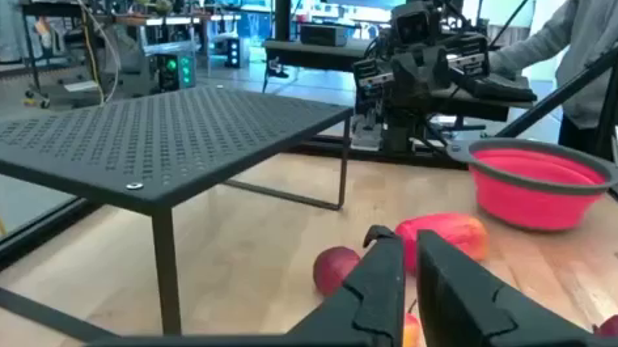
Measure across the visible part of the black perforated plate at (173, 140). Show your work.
Physical span ≈ 29.7 cm
Opposite edges: (15, 176), (340, 121)
Apparent span = √((340 − 15)² + (176 − 121)²) = 330 px
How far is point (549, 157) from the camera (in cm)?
64.6
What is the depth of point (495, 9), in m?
4.588
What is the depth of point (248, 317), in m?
0.358
